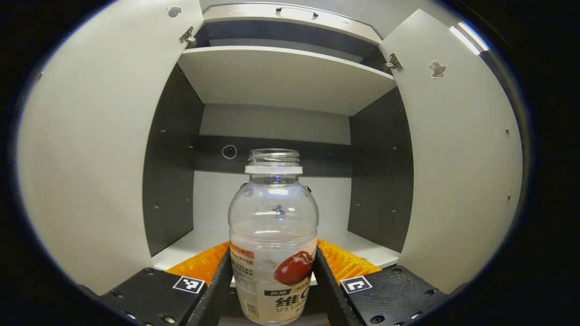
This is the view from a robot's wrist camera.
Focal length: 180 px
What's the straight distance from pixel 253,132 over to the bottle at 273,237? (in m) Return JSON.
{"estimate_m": 0.405}
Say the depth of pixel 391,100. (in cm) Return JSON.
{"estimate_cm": 32.2}
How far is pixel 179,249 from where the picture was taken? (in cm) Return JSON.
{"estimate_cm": 25.2}
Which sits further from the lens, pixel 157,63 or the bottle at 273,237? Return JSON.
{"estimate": "pixel 157,63"}
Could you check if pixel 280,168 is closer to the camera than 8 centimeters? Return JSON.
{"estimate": false}
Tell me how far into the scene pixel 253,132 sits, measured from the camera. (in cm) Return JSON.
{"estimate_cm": 45.8}
